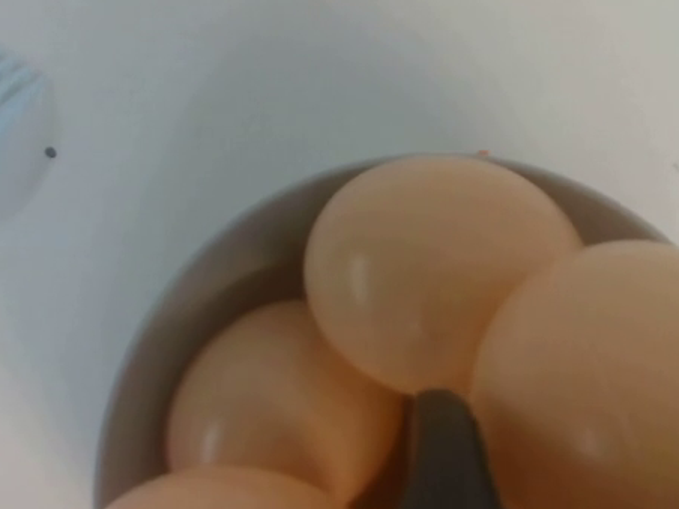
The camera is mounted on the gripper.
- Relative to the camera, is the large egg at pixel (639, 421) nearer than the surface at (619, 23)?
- Yep.
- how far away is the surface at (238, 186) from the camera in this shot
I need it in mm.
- 225 millimeters.
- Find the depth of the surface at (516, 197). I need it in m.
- 0.152 meters.
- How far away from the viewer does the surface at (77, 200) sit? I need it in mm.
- 227 millimeters.
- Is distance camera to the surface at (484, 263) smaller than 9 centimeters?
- Nope.
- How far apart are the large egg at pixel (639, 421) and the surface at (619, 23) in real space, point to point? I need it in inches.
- 5.7 inches.
